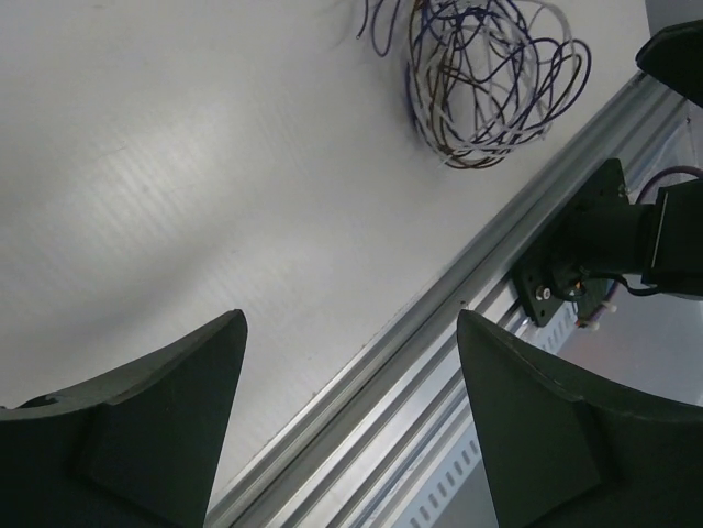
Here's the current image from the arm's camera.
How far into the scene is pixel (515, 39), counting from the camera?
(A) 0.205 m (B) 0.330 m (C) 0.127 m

(B) 0.330 m

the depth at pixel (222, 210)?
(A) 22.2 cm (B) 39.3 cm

(A) 22.2 cm

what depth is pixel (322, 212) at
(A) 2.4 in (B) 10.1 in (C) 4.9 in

(B) 10.1 in

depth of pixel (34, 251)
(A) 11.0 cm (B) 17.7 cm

(B) 17.7 cm

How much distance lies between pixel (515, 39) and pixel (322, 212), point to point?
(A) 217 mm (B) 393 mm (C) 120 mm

(A) 217 mm

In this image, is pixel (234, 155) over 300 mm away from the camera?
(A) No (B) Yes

(A) No

